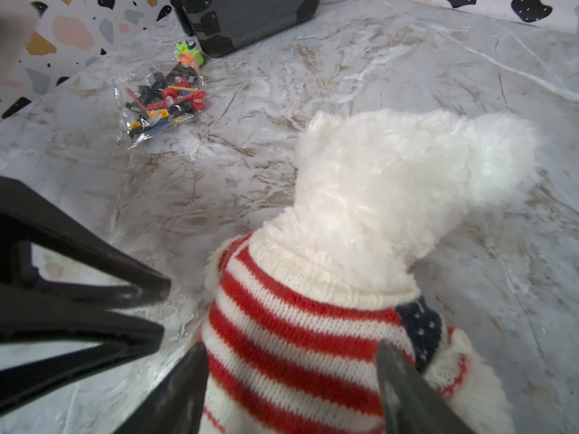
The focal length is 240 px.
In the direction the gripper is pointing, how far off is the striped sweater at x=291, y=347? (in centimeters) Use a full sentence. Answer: Projected onto the approach axis, the distance from the fingertips to the striped sweater at x=291, y=347 comes to 1.0 centimeters.
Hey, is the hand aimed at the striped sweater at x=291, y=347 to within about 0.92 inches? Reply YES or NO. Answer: YES
